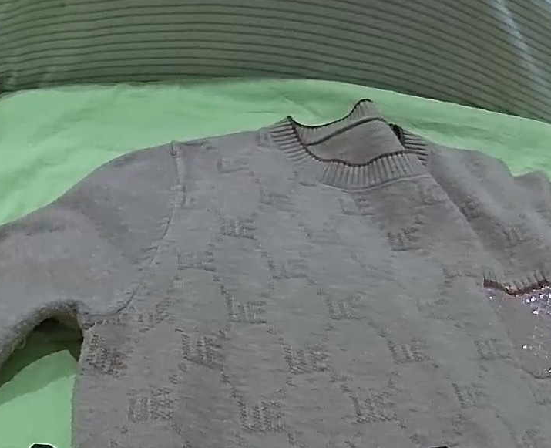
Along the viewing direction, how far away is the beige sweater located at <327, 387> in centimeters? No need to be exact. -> 25
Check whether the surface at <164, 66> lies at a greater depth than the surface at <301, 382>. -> yes
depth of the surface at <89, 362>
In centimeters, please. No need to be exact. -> 23
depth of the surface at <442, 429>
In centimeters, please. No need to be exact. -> 24
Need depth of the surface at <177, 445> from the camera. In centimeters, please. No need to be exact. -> 20
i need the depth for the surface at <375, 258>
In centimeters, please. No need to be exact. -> 34
